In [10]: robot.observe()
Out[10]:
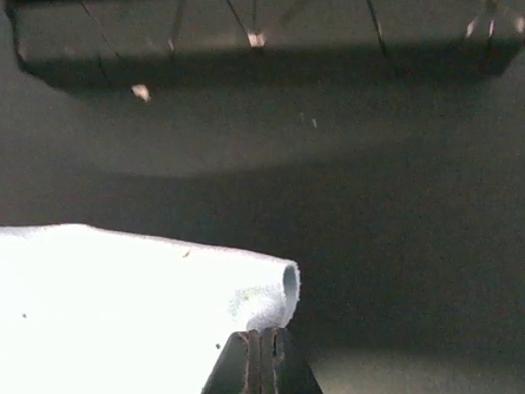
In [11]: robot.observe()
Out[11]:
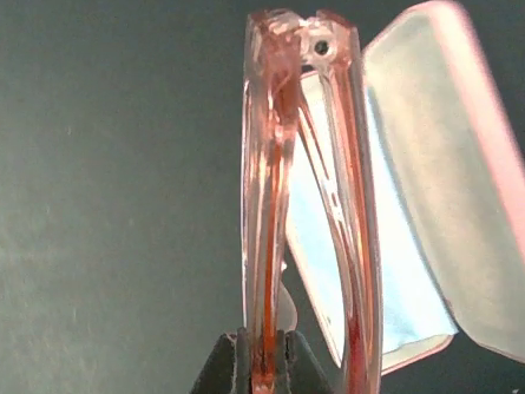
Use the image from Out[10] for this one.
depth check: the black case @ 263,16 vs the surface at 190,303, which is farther The black case @ 263,16 lies farther out.
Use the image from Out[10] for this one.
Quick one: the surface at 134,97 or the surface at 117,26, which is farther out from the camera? I'd go with the surface at 134,97.
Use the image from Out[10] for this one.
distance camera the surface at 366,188 Somewhere near 0.156 m.
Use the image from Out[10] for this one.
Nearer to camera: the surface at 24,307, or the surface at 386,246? The surface at 24,307, I think.
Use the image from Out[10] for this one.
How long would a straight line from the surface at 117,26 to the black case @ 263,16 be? Around 0.049 m.
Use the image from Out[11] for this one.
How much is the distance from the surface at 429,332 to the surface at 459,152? About 0.104 m, straight-line.
